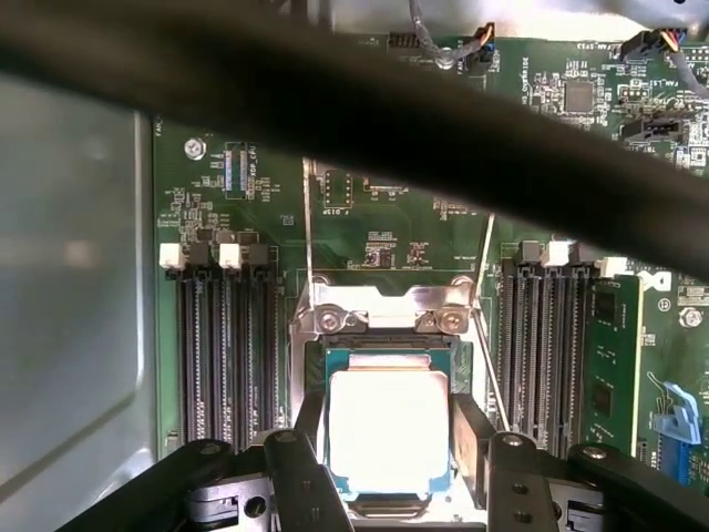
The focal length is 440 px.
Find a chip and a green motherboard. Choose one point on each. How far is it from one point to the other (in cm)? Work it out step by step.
Chip: at (577, 91), depth ~ 16.6 cm
Green motherboard: at (362, 229), depth ~ 16.7 cm
Difference across the image ~ 9.8 cm
Depth difference = 16.7 - 16.6 = 0.1 cm
Straight-line distance = sqrt(difference across the image**2 + depth difference**2) = sqrt(9.8**2 + 0.1**2) = 9.8 cm
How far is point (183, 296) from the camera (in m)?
0.162
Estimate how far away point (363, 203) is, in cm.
16.6
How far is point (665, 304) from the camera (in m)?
0.173
